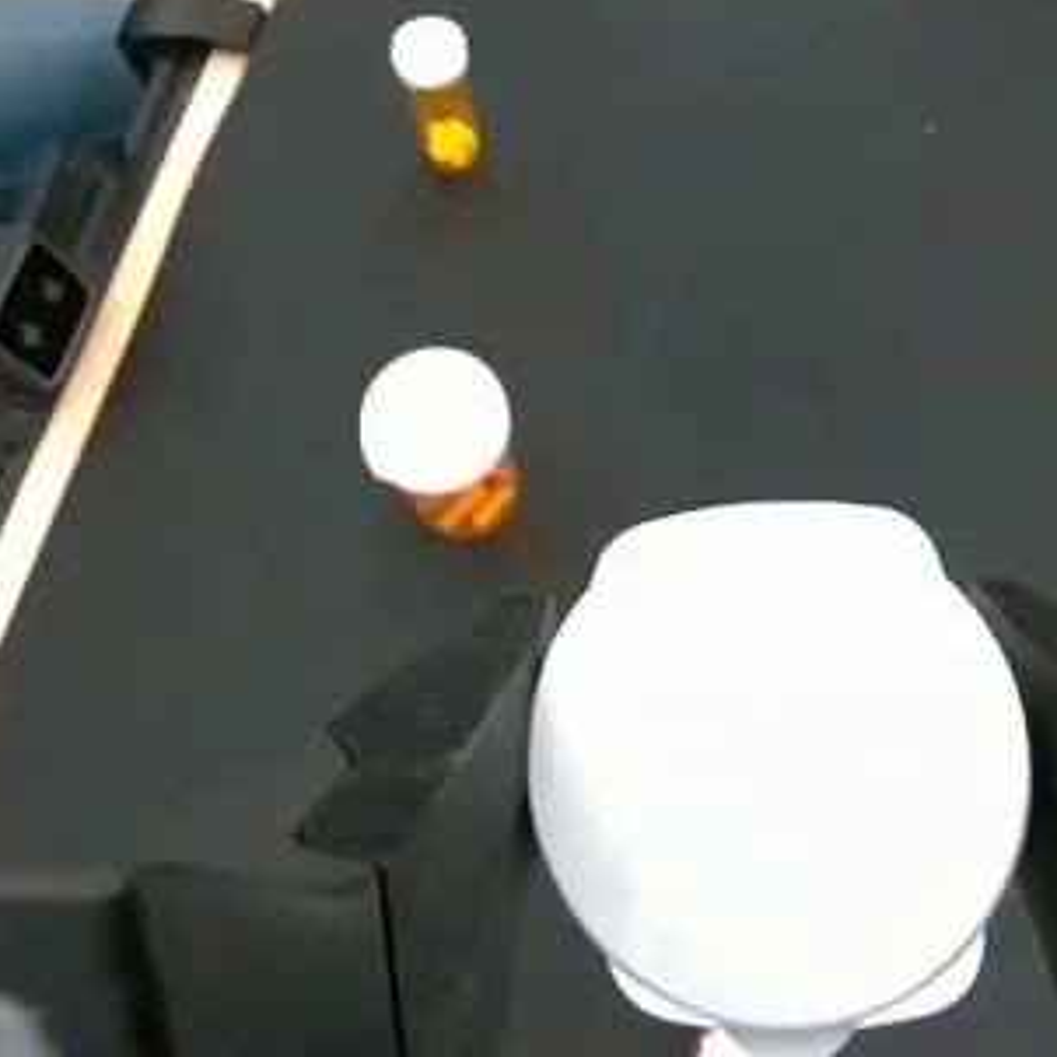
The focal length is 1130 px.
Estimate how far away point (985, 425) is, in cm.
41.5
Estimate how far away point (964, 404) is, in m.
0.418
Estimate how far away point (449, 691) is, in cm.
7.9
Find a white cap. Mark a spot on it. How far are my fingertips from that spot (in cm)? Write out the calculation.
Where the fingertips would meet: at (755, 624), depth ≈ 10.9 cm
White cap: at (435, 404), depth ≈ 34.8 cm
Forward = object depth − fingertip depth = 34.8 − 10.9 = 23.9 cm
Right of the fingertips ≈ -7.5 cm
Down from the fingertips ≈ -2.7 cm
Total distance = √(forward² + right² + down²) = √(23.9² + (-7.5)² + (-2.7)²) = 25.2 cm
